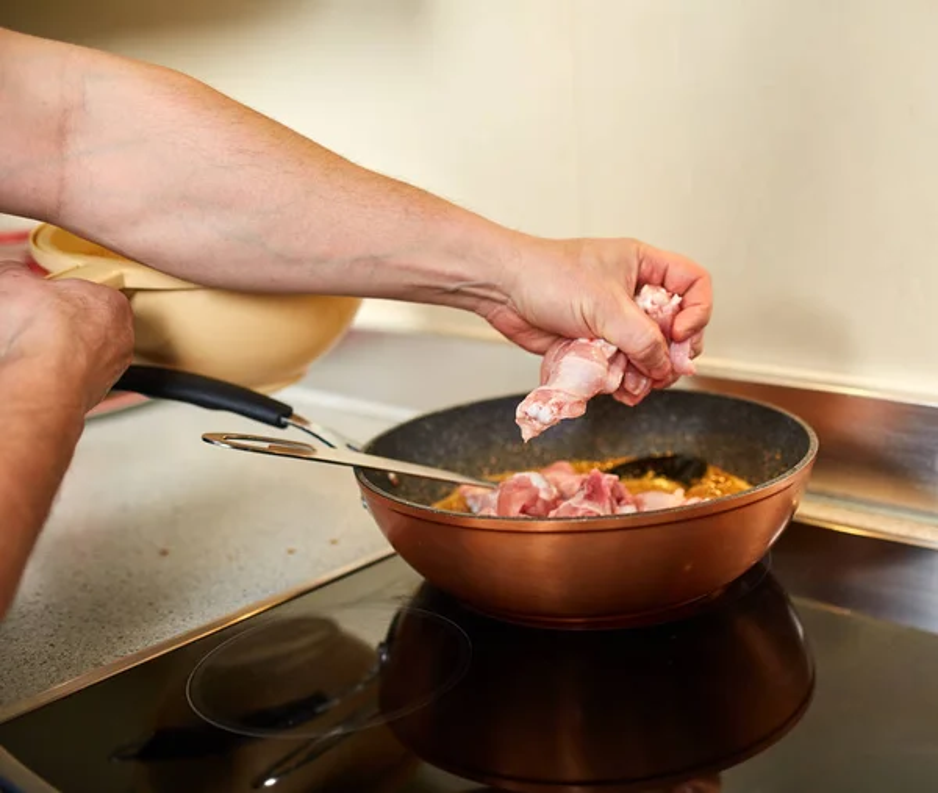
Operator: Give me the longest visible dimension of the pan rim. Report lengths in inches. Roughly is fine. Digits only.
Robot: 11
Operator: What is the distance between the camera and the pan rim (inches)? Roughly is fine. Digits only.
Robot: 37
